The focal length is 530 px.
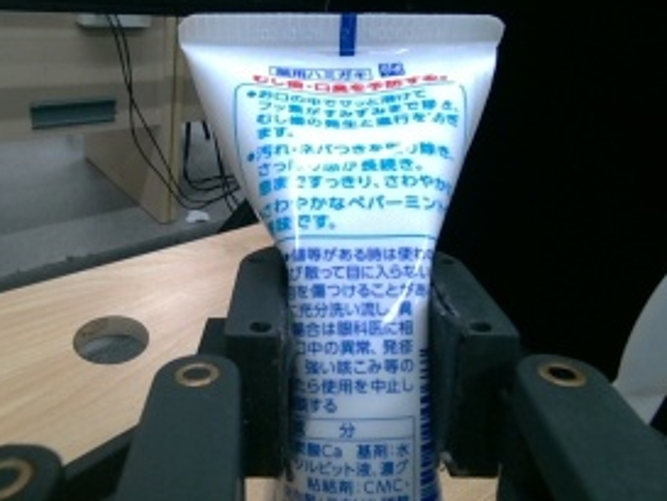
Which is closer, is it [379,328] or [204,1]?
[379,328]

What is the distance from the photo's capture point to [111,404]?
30.5cm

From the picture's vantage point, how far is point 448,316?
83 mm

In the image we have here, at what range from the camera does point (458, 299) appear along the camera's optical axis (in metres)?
0.087

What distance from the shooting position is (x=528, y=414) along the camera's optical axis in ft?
0.224

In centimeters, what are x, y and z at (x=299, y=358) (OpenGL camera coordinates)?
(-0.6, -1.8, -8.8)

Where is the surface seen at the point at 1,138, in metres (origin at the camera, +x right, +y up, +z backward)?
(-0.752, 0.255, -1.144)

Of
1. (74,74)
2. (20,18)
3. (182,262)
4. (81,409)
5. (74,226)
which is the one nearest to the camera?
(81,409)

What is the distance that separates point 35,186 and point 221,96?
5.741ft

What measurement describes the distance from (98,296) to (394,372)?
351 mm

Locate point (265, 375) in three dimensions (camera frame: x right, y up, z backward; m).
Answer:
(-0.010, -0.018, -0.075)

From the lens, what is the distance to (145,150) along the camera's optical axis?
4.749 feet

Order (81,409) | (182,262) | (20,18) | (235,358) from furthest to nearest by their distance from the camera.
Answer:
(20,18) > (182,262) > (81,409) > (235,358)

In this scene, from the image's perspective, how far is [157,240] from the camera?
4.837 feet

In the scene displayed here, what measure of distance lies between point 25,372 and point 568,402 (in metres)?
0.332

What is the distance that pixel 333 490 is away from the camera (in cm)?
8.4

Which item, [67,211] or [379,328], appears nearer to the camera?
[379,328]

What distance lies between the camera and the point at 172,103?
55.13 inches

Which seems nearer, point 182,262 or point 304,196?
point 304,196

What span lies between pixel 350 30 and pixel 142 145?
1.467 metres

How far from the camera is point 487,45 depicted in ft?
0.332

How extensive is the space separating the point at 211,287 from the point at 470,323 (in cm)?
36.4

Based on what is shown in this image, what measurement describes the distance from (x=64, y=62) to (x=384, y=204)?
4.289ft
